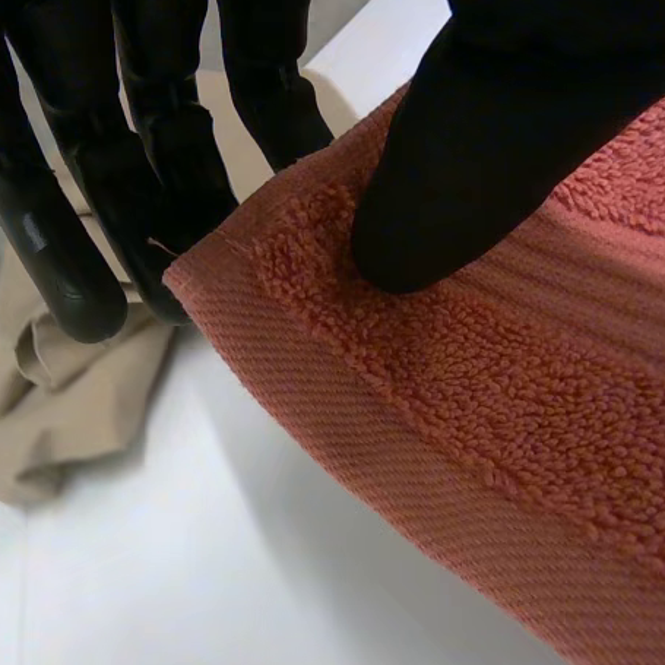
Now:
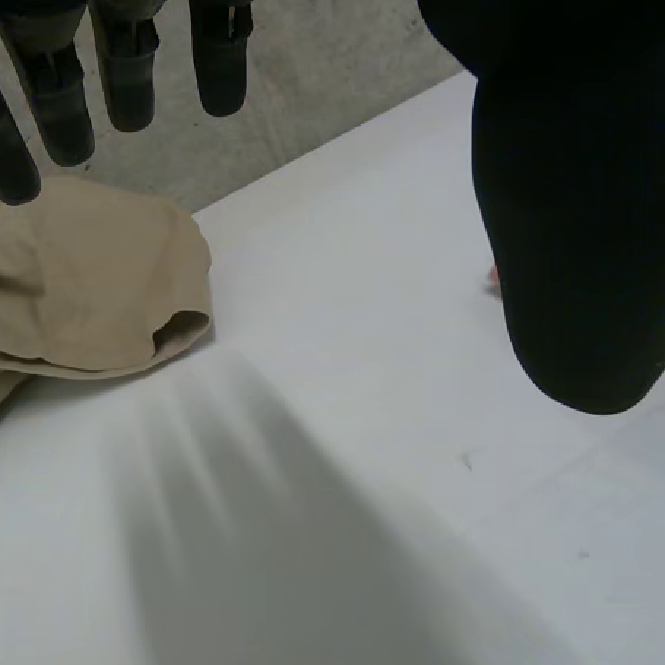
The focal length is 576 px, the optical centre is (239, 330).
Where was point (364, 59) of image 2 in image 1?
out of view
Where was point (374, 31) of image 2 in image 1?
out of view
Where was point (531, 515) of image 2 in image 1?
out of view
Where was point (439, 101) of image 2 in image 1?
out of view
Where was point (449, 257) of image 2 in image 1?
out of view
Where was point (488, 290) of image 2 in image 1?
out of view
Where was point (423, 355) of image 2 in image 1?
out of view
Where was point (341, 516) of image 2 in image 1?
out of view
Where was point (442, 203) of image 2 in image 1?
out of view
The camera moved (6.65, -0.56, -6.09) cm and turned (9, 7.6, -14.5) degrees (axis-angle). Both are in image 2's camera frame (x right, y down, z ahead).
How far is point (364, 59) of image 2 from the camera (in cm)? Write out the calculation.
In image 1: out of view, so can't triangulate
Depth by eye ≈ 67.6 cm
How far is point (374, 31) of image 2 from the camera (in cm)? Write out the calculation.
In image 1: out of view, so can't triangulate
Depth by eye ≈ 66.8 cm
